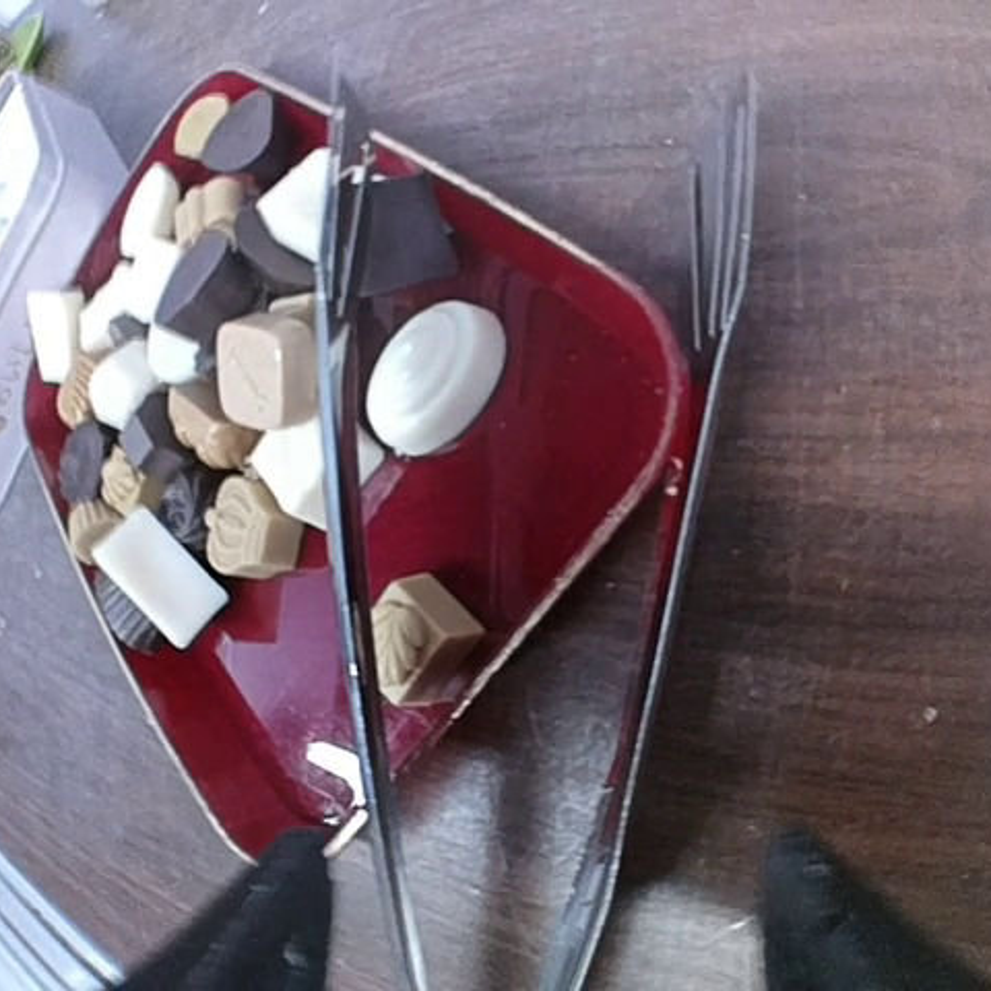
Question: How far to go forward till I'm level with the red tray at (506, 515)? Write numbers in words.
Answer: Seventy-nine millimetres

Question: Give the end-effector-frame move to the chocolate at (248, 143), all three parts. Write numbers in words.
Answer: Left ninety-four millimetres, up one hundred twelve millimetres, forward one hundred sixty millimetres

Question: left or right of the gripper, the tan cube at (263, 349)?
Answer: Left

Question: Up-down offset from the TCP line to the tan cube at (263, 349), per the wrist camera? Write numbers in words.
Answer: Up fifty-six millimetres

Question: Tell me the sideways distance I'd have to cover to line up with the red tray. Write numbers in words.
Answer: Left eight millimetres

